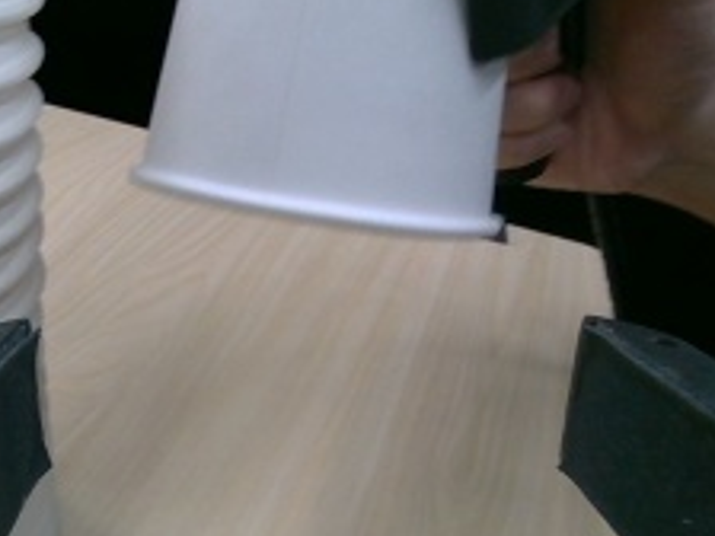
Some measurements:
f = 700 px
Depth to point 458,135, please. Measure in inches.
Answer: About 5.5 in.
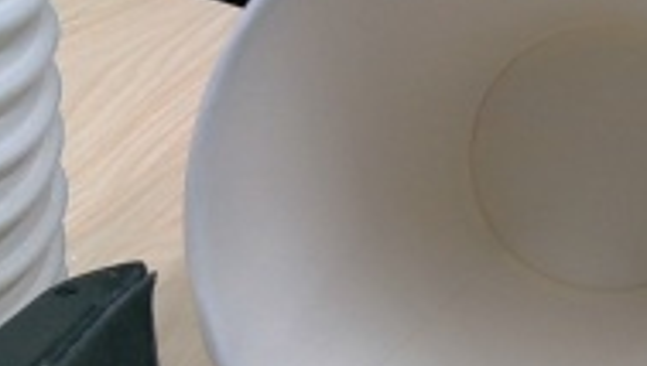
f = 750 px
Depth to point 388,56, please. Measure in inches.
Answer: About 4.5 in.
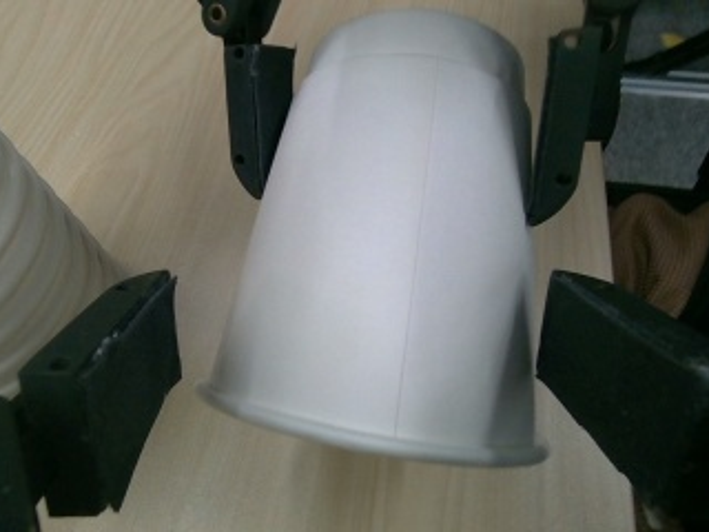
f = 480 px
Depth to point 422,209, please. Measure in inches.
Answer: About 3.9 in.
